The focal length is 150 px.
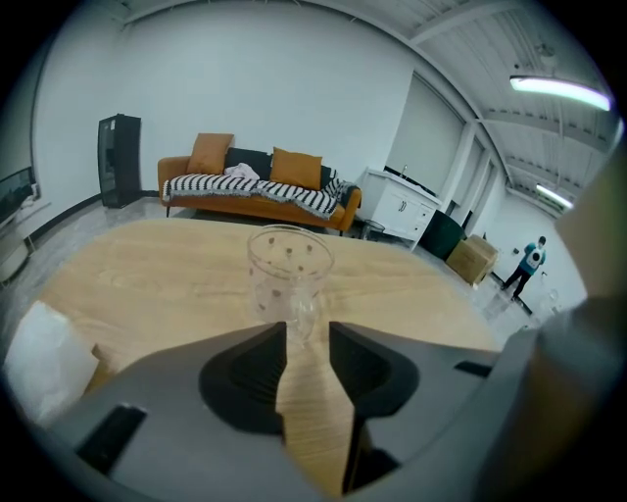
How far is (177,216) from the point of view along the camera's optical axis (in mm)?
1111

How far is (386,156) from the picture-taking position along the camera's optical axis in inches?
63.76

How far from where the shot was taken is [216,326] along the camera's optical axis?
0.447 feet

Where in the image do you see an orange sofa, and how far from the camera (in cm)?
(235, 203), 102.6 cm

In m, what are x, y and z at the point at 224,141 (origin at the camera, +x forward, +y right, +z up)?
(1.139, -0.855, 1.082)

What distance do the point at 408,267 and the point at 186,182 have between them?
1454 millimetres

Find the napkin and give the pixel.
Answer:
(44, 358)

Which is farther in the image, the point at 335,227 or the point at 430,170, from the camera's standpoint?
the point at 430,170

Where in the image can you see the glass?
(289,271)

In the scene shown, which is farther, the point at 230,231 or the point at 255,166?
the point at 255,166

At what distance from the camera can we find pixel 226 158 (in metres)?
1.244

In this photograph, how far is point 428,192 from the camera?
221.2 cm

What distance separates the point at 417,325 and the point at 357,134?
1955 millimetres

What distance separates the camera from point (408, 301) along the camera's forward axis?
25.2 centimetres

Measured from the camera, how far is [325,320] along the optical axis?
18.3cm

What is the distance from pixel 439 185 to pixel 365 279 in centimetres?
322.7

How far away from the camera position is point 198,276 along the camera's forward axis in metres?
0.181

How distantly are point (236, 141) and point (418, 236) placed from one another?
2.576 m

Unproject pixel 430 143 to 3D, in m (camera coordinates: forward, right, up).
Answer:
(1.683, 1.915, 1.737)

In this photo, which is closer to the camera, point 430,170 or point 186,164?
point 186,164
